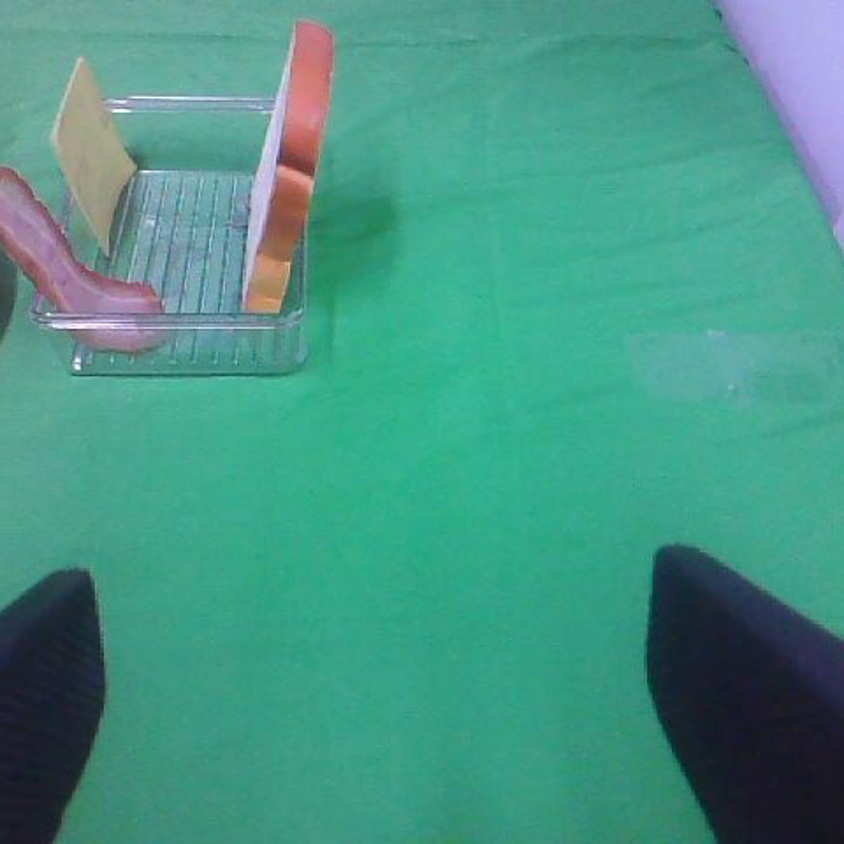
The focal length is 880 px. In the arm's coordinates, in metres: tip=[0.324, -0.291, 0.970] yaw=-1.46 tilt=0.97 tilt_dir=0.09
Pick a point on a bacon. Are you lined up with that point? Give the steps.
Bacon: at (23, 227)
Going straight down, the gripper lands: below the picture
Gap right in the picture: about -0.152 m
Gap up in the picture: about 0.265 m
Picture right, in the arm's axes = (cos(yaw), sin(yaw)) = (cos(-1.46), sin(-1.46)) = (0.111, -0.994)
Picture up, in the arm's axes = (-sin(yaw), cos(yaw)) = (0.994, 0.111)
Move = gap right * picture right + gap up * picture up = -0.152 * (0.111, -0.994) + 0.265 * (0.994, 0.111) = (0.247, 0.181) m
Goal = tip + move = (0.324, -0.291) + (0.247, 0.181) = (0.571, -0.110) m
Length of the move = sqrt(0.247^2 + 0.181^2) = 0.306 m
Lined up (within 0.02 m)? 0.306 >= 0.02, so no
